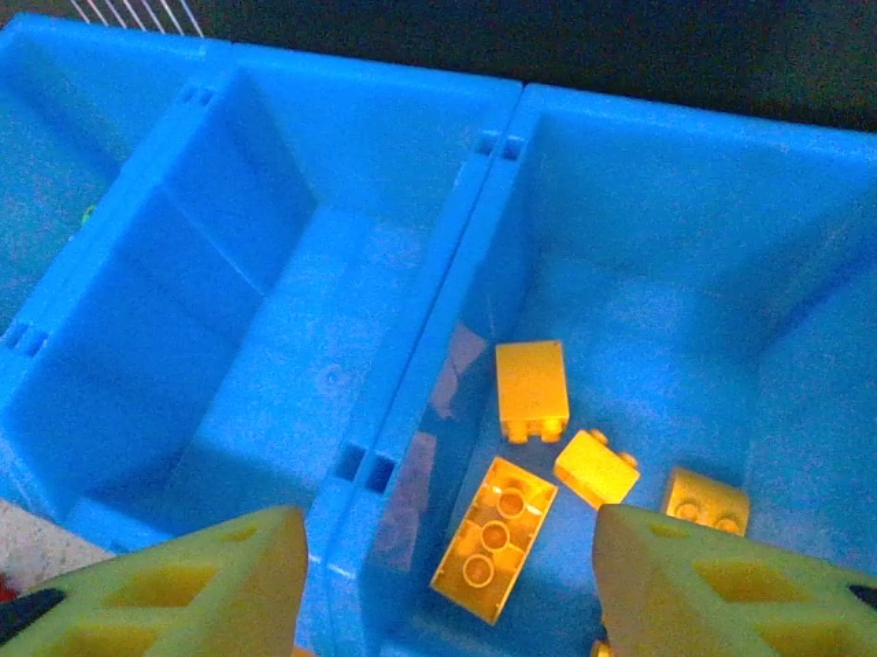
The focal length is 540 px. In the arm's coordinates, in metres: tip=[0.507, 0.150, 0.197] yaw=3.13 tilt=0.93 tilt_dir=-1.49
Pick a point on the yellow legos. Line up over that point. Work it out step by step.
Yellow legos: pixel (496, 537)
Spot straight below the gripper: (493, 574)
Gap right in the image ≈ 0.002 m
Gap up in the image ≈ 0.015 m
Image right, in the arm's axes = (cos(yaw), sin(yaw)) = (cos(3.13), sin(3.13)) = (-1.000, 0.012)
Image up, in the arm's axes = (-sin(yaw), cos(yaw)) = (-0.012, -1.000)
Move = gap right × image right + gap up × image up = 0.002 × (-1.000, 0.012) + 0.015 × (-0.012, -1.000) = (-0.002, -0.015) m
Goal = tip + move = (0.507, 0.150) + (-0.002, -0.015) = (0.505, 0.135) m
Length of the move = √((-0.002)² + (-0.015)²) = 0.015 m
Lined up before moving (within 0.02 m)? 0.015 < 0.02, so yes
